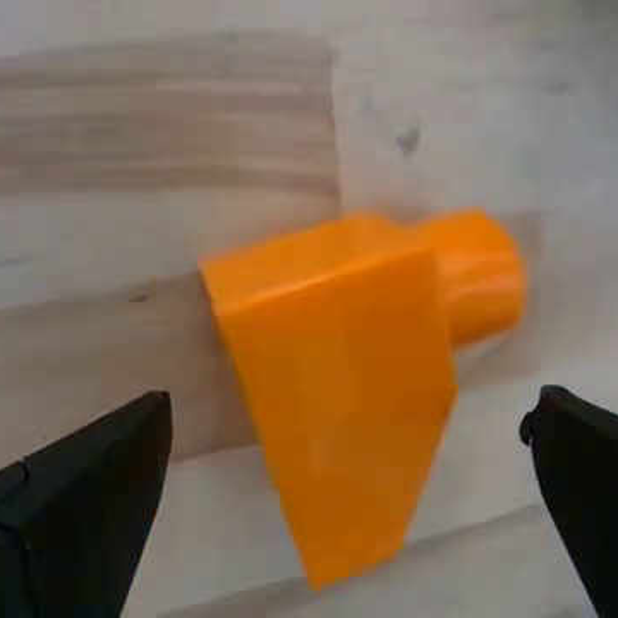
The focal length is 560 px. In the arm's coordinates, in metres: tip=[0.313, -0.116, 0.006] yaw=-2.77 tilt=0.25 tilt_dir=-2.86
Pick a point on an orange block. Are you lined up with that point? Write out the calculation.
Orange block: pixel (354, 368)
Where the gripper would land: (349, 411)
Offset right in the image ~ -0.003 m
Offset up in the image ~ 0.016 m
Image right, in the arm's axes = (cos(yaw), sin(yaw)) = (cos(-2.77), sin(-2.77)) = (-0.932, -0.363)
Image up, in the arm's axes = (-sin(yaw), cos(yaw)) = (0.363, -0.932)
Move = offset right * image right + offset up * image up = -0.003 * (-0.932, -0.363) + 0.016 * (0.363, -0.932) = (0.009, -0.014) m
New position = tip + move = (0.313, -0.116) + (0.009, -0.014) = (0.322, -0.130) m
Distance to move = sqrt(0.009**2 + (-0.014)**2) = 0.017 m
Lined up (within 0.02 m)? 0.017 < 0.02, so yes
